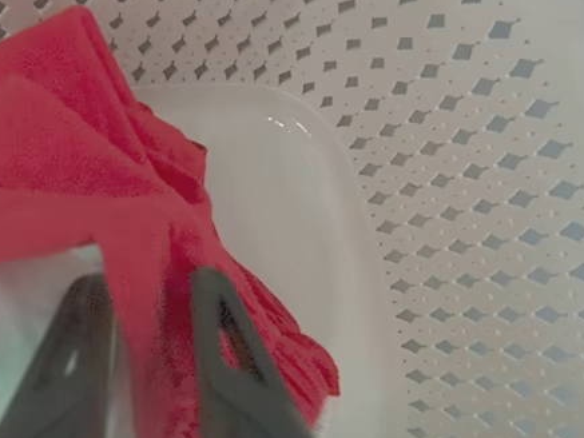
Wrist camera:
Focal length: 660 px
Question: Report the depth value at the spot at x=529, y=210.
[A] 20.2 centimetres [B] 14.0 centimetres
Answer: A

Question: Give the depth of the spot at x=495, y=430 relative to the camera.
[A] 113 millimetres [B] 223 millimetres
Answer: B

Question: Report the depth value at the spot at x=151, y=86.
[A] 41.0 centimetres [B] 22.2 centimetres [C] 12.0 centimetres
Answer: B

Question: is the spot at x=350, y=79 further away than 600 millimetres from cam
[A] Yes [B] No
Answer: B

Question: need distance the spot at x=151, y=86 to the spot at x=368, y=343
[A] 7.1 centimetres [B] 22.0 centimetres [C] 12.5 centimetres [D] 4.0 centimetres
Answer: C

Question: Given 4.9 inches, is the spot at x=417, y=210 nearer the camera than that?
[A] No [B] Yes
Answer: A

